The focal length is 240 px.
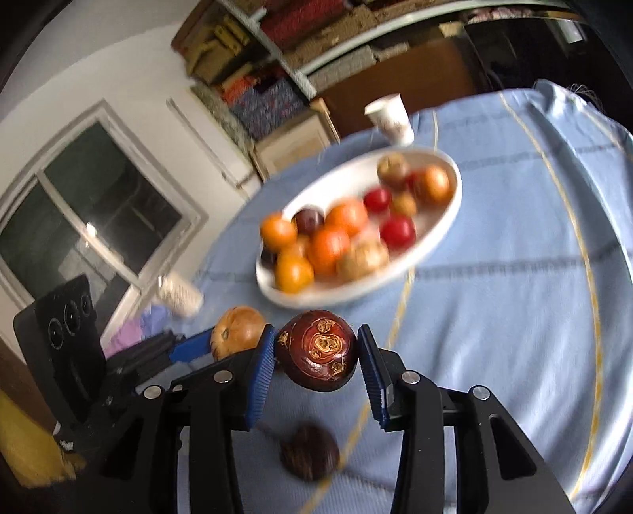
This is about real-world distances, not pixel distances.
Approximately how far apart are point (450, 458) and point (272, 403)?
0.498ft

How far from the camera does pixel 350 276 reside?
0.19 metres

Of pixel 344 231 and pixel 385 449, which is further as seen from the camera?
pixel 344 231

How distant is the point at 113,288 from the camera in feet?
3.31

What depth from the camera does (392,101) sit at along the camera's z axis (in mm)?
337

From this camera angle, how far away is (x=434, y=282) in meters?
0.18

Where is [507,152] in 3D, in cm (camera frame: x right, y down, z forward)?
(23.9, -14.9, 21.1)

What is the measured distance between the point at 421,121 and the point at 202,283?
57.2 cm

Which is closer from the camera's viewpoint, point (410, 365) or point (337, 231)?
point (410, 365)

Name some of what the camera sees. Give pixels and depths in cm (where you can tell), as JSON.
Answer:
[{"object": "dark red-brown fruit", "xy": [317, 356], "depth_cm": 10.8}, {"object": "tan fruit", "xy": [237, 332], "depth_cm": 14.8}, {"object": "white oval bowl", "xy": [435, 241]}, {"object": "paper cup", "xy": [392, 119], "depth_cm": 35.0}]

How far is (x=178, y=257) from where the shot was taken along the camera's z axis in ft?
4.16

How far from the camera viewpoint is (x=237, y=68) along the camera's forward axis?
120.4cm

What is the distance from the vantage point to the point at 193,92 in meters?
1.18

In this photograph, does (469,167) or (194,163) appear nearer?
(469,167)

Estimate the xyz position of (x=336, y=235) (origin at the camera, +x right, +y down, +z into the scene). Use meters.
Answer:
(0.016, -0.031, 0.220)

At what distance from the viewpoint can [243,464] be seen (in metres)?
0.15

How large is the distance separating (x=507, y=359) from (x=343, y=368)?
10.4 cm

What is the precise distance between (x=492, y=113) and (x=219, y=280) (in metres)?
0.60
